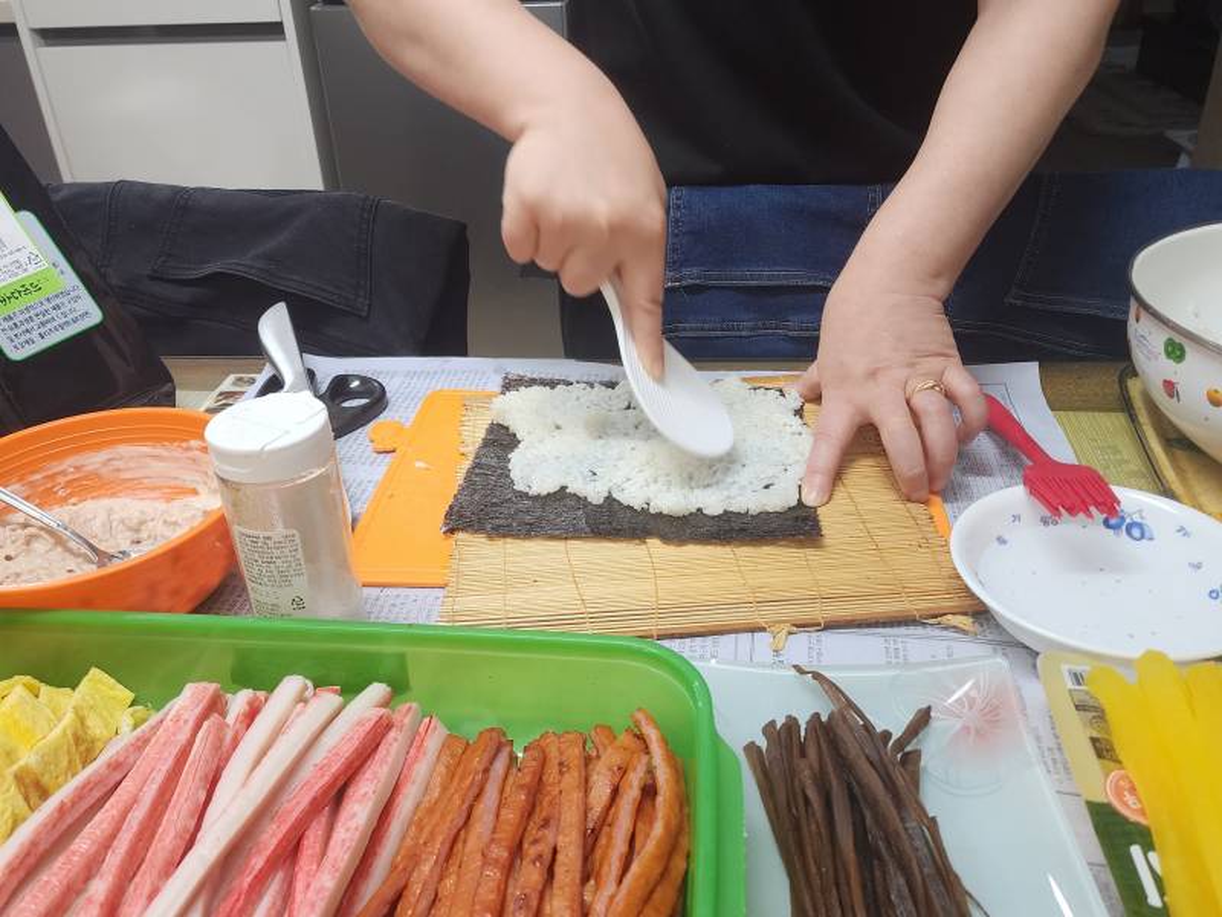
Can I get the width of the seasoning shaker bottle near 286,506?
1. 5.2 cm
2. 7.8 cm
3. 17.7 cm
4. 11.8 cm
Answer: 1.
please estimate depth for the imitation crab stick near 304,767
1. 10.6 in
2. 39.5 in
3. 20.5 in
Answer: 3.
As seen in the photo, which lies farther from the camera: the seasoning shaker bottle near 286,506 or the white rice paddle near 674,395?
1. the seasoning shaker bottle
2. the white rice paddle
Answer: 2.
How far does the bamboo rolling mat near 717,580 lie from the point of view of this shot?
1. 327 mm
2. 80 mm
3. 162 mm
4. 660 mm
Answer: 4.
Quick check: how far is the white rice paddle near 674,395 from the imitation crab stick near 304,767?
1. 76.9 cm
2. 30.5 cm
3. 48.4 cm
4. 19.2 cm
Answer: 2.
